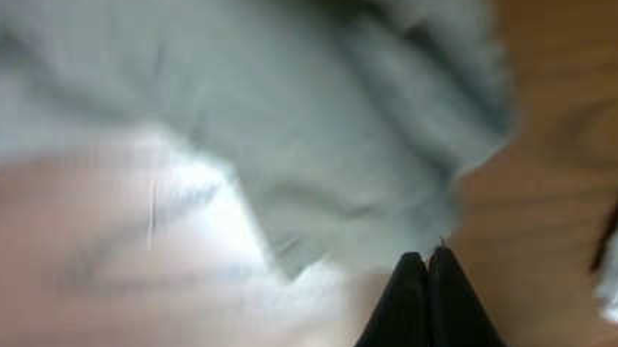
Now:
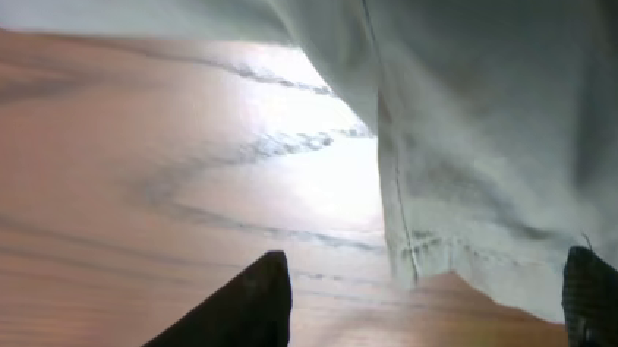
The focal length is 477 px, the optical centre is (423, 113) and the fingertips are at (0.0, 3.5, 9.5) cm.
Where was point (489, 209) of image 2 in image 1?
[323, 203]
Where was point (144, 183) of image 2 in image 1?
[68, 272]
